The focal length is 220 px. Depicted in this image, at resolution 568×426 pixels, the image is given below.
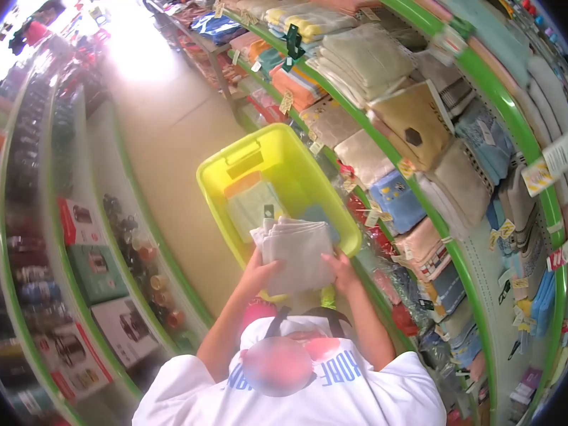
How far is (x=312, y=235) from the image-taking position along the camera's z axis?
0.58 metres

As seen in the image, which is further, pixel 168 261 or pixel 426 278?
pixel 168 261

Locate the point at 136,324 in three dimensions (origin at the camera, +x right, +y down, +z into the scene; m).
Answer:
(-0.716, 0.558, 0.778)

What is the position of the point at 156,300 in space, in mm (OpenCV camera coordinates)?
(-825, 580, 1155)

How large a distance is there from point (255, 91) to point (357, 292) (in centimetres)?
114.0

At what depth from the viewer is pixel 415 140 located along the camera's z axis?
372 mm

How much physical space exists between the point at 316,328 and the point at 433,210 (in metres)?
0.42

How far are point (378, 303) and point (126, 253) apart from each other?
5.738 ft

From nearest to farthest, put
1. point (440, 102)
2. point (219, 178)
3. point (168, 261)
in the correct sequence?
1. point (440, 102)
2. point (219, 178)
3. point (168, 261)

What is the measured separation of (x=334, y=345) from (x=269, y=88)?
38.27 inches

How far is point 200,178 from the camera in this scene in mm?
740

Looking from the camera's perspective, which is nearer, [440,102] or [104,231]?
[440,102]

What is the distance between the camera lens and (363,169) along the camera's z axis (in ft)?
2.28

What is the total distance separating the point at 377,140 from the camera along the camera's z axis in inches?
18.44

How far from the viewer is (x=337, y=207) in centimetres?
72.5

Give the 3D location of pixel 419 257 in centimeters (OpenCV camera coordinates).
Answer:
(44.4, 14.8, 60.0)

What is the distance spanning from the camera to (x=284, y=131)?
0.76m

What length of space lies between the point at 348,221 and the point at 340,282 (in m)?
0.23

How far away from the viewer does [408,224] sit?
2.036 feet

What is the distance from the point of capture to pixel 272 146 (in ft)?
2.94

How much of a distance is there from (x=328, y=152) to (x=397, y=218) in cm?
34.9

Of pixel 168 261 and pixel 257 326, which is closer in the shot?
pixel 257 326

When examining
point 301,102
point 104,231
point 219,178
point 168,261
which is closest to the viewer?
point 301,102
